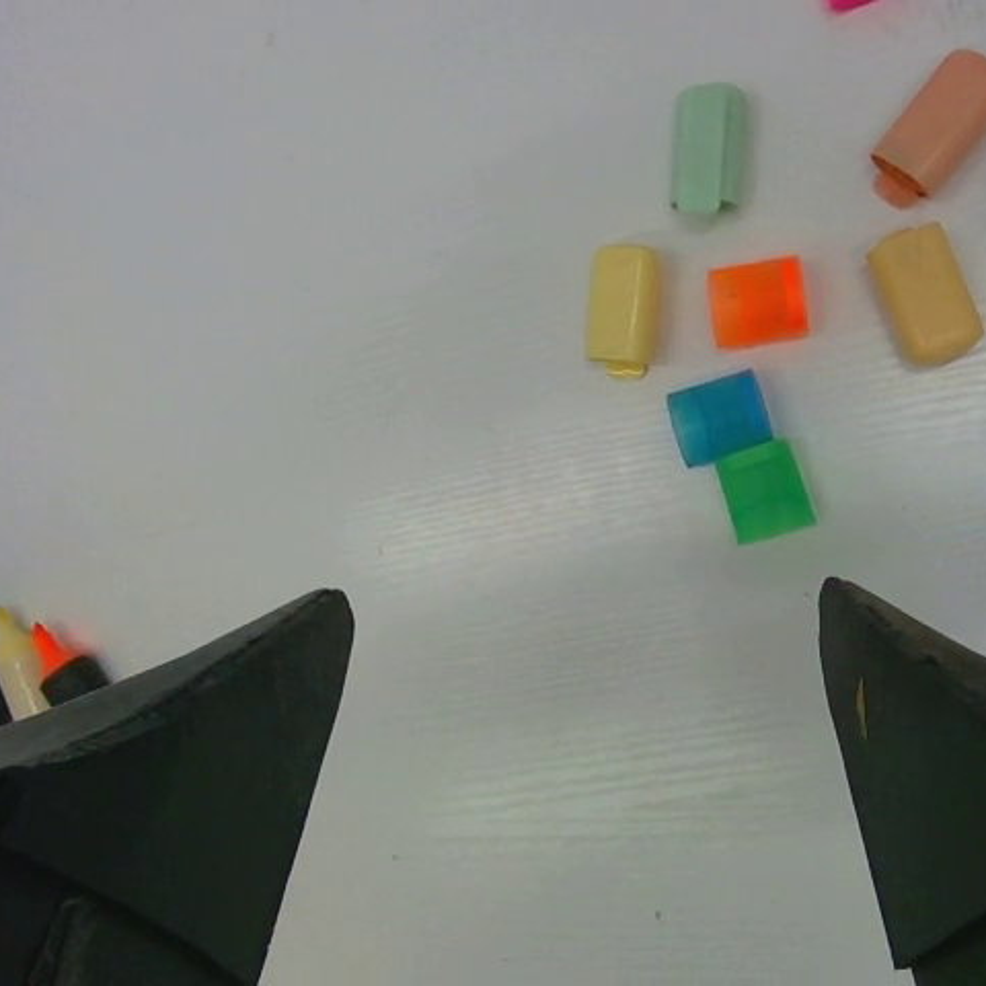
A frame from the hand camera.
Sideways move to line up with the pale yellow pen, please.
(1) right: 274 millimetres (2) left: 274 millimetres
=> (2) left: 274 millimetres
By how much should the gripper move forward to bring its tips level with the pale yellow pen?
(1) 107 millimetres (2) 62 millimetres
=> (1) 107 millimetres
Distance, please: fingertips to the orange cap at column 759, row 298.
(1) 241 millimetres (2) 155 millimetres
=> (2) 155 millimetres
